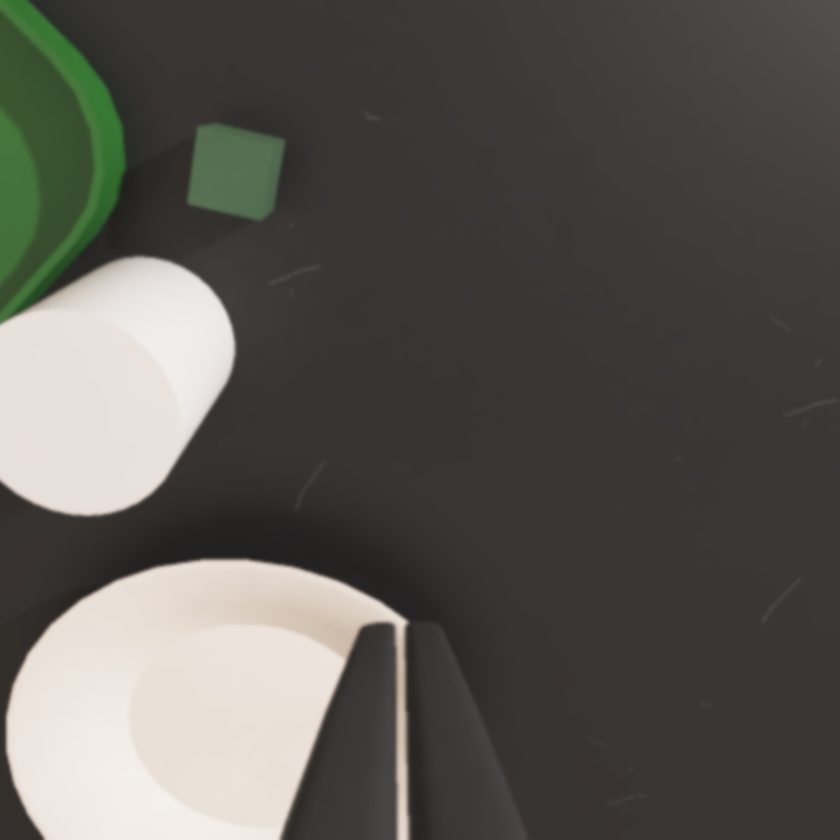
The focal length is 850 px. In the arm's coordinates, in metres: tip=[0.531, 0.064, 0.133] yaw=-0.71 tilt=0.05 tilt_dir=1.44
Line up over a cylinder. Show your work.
Cylinder: at (98, 385)
Spot straight below the gripper: (409, 361)
Offset right in the picture ≈ -0.068 m
Offset up in the picture ≈ 0.014 m (as if seen from straight overhead; perspective puts the point's pixel below the landing spot)
Picture right, in the arm's axes = (cos(yaw), sin(yaw)) = (cos(-0.71), sin(-0.71)) = (0.758, -0.652)
Picture up, in the arm's axes = (-sin(yaw), cos(yaw)) = (0.652, 0.758)
Move = offset right × picture right + offset up × picture up = -0.068 × (0.758, -0.652) + 0.014 × (0.652, 0.758) = (-0.042, 0.055) m
New position = tip + move = (0.531, 0.064) + (-0.042, 0.055) = (0.489, 0.119) m
Distance to move = √((-0.042)² + 0.055²) = 0.069 m
Lined up before the move (within 0.02 m)? 0.069 ≥ 0.02, so no
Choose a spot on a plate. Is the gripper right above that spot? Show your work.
Plate: at (186, 703)
Spot straight below the gripper: (409, 361)
Offset right in the picture ≈ -0.075 m
Offset up in the picture ≈ -0.120 m
Picture right, in the arm's axes = (cos(yaw), sin(yaw)) = (cos(-0.71), sin(-0.71)) = (0.758, -0.652)
Picture up, in the arm's axes = (-sin(yaw), cos(yaw)) = (0.652, 0.758)
Move = offset right × picture right + offset up × picture up = -0.075 × (0.758, -0.652) + (-0.120) × (0.652, 0.758) = (-0.135, -0.042) m
New position = tip + move = (0.531, 0.064) + (-0.135, -0.042) = (0.396, 0.022) m
Distance to move = √((-0.135)² + (-0.042)²) = 0.141 m
Lined up (within 0.02 m)? 0.141 ≥ 0.02, so no
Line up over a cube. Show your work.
Cube: at (235, 170)
Spot straight below the gripper: (409, 361)
Offset right in the picture ≈ -0.043 m
Offset up in the picture ≈ 0.056 m
Picture right, in the arm's axes = (cos(yaw), sin(yaw)) = (cos(-0.71), sin(-0.71)) = (0.758, -0.652)
Picture up, in the arm's axes = (-sin(yaw), cos(yaw)) = (0.652, 0.758)
Move = offset right × picture right + offset up × picture up = -0.043 × (0.758, -0.652) + 0.056 × (0.652, 0.758) = (0.004, 0.070) m
New position = tip + move = (0.531, 0.064) + (0.004, 0.070) = (0.535, 0.134) m
Distance to move = √(0.004² + 0.070²) = 0.070 m
Lined up before the move (within 0.02 m)? 0.070 ≥ 0.02, so no
